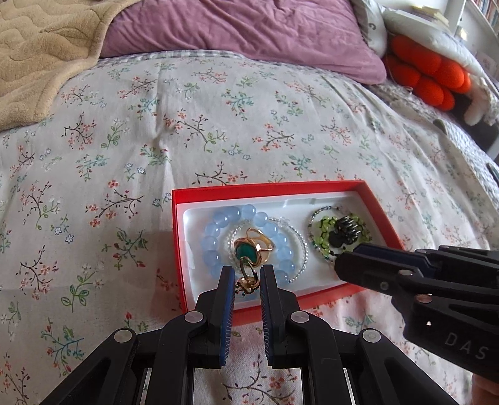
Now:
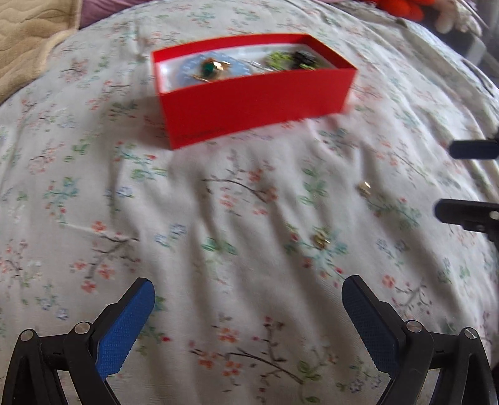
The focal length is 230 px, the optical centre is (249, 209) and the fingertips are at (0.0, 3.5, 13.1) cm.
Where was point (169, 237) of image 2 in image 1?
out of view
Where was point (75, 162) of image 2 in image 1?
[73, 313]
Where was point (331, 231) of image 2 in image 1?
out of view
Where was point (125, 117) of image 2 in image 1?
[132, 264]
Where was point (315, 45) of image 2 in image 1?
[364, 196]
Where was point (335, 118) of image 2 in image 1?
[366, 296]
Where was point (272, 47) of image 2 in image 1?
[320, 197]
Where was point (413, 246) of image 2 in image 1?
out of view
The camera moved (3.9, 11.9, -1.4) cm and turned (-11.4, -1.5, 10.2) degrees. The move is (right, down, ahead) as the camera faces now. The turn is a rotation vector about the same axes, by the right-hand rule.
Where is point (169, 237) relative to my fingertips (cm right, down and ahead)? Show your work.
Same point in image 1: out of view, so can't triangulate
Depth: about 14.4 cm
Right of the camera: about -5.3 cm
Down from the camera: about 1.9 cm
Offset = (right, down, depth) - fingertips = (-5.3, 1.9, 14.4) - (0.0, 3.5, 13.1) = (-5.3, -1.6, 1.3) cm
Is that point where the fingertips would close? no
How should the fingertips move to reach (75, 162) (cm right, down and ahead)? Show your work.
Same point in image 1: (73, 313)
Lens distortion: too large to triangulate
Depth: about 16.2 cm
Right of the camera: about -16.0 cm
Down from the camera: about -4.3 cm
Offset = (right, down, depth) - fingertips = (-16.0, -4.3, 16.2) - (0.0, 3.5, 13.1) = (-16.0, -7.8, 3.1) cm
Is that point where the fingertips would close? no
